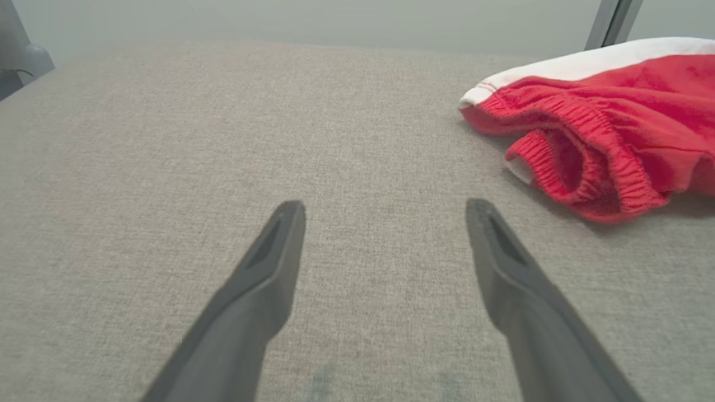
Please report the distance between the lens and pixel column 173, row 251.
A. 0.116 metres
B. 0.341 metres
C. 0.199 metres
C.
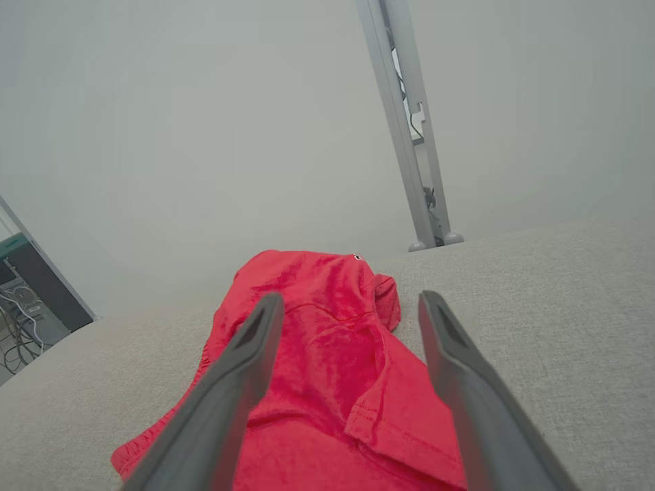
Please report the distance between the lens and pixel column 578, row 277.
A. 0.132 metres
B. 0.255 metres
B.
